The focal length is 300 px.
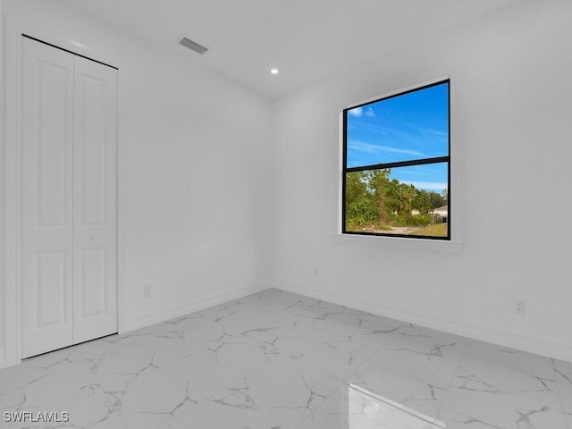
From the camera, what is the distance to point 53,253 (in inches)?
92.1

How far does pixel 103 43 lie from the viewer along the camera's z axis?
2600 mm

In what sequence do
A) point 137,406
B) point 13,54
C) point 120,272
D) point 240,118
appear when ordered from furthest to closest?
point 240,118, point 120,272, point 13,54, point 137,406

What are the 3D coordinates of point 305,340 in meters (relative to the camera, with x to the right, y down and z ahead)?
(0.17, 1.09, 2.58)

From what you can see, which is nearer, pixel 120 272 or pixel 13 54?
pixel 13 54

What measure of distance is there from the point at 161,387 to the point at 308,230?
2.44m

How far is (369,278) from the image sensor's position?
3299 millimetres

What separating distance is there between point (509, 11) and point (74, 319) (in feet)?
14.3

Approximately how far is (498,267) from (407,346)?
1009 mm

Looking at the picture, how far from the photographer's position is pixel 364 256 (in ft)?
11.0

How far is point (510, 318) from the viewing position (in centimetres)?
244

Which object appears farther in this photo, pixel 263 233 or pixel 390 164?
pixel 263 233

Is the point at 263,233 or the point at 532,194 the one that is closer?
the point at 532,194

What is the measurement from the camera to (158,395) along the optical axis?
5.90ft

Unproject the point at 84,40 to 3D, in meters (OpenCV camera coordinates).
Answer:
(-1.68, -1.45, 2.49)

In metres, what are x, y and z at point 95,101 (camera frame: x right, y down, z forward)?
(-1.63, -0.97, 2.55)

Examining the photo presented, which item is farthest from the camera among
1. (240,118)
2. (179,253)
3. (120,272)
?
(240,118)

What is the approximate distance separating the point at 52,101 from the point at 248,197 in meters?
2.18

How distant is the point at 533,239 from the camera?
2.35 m

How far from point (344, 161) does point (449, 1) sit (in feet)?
5.69

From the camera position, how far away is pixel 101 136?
102 inches

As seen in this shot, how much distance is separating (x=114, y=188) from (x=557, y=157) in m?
3.60

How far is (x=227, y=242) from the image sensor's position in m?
3.69
